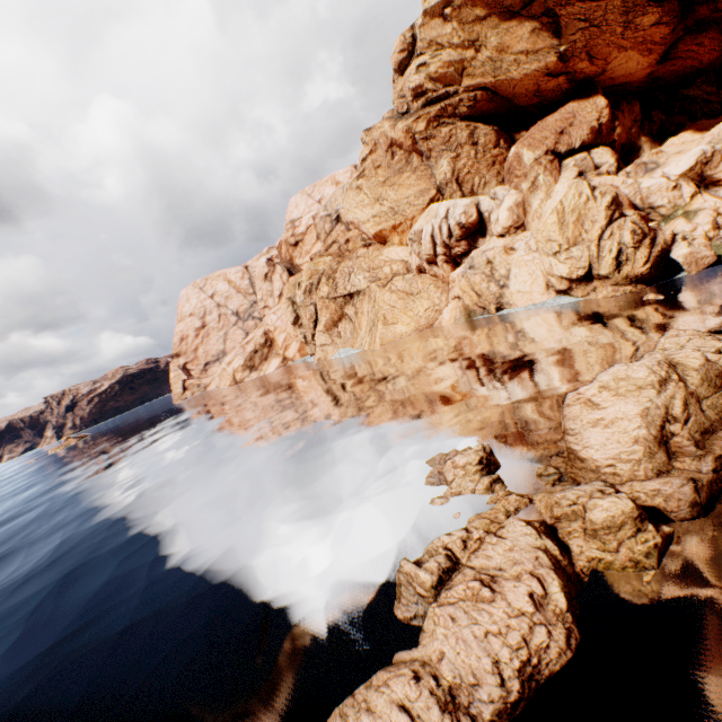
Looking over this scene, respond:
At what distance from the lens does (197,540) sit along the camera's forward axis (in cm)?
1463

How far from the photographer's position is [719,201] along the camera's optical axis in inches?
1014

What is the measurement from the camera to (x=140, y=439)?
161 feet

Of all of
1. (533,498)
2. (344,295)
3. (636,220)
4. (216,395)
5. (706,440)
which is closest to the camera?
(706,440)

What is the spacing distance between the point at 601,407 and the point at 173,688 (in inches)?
472

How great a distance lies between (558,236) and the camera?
2691 cm

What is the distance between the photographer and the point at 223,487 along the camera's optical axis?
63.2 ft

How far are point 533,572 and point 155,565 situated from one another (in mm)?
14021

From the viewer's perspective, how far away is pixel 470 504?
1033 cm

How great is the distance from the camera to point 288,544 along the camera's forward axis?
1186 cm

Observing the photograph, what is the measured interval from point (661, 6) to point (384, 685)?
139 ft

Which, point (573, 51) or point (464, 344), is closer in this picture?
point (464, 344)

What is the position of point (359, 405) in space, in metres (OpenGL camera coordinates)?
(-0.11, -2.97, -24.05)

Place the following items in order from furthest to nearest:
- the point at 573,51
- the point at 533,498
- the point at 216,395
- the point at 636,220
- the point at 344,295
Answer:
the point at 216,395 → the point at 344,295 → the point at 573,51 → the point at 636,220 → the point at 533,498

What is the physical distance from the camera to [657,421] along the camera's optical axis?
8.01 metres

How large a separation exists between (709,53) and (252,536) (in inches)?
1956

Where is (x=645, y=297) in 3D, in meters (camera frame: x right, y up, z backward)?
(17.45, 3.90, -22.11)

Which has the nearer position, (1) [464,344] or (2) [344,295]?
(1) [464,344]

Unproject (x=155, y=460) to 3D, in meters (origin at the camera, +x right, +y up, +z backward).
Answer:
(-18.46, -8.95, -32.38)

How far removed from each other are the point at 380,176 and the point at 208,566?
53.3 m

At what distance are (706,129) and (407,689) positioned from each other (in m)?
46.3

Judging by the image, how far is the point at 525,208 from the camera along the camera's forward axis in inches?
1377

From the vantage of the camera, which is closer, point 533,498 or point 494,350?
point 533,498
